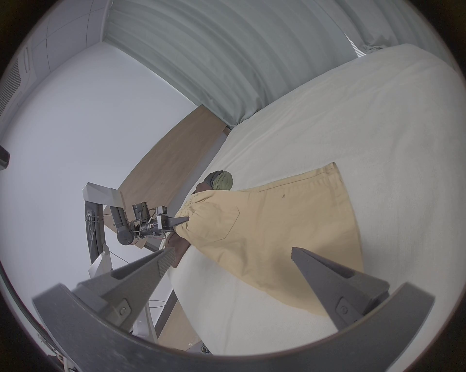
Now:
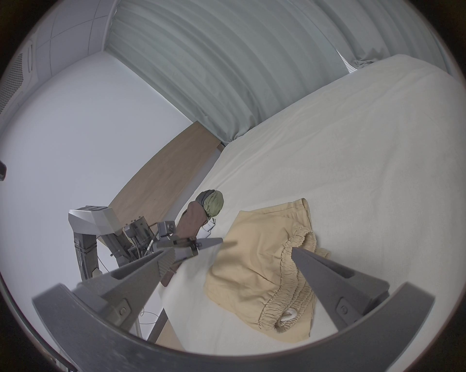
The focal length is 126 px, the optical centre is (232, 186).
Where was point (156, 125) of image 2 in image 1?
[161, 110]
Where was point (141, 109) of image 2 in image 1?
[144, 95]
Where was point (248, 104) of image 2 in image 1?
[254, 86]
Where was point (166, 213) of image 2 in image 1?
[173, 196]
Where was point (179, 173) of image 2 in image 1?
[186, 157]
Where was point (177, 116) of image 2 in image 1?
[181, 100]
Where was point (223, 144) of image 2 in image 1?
[229, 128]
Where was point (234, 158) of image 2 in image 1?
[242, 140]
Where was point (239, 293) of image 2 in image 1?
[256, 265]
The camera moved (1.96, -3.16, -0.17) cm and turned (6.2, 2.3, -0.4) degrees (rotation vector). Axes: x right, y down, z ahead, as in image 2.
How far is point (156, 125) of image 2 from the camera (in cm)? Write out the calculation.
In image 1: (161, 110)
Lens distortion: too large to triangulate
Depth ≈ 109.5 cm
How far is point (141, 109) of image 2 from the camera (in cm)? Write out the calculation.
In image 1: (144, 95)
Lens distortion: too large to triangulate
Depth ≈ 101.4 cm
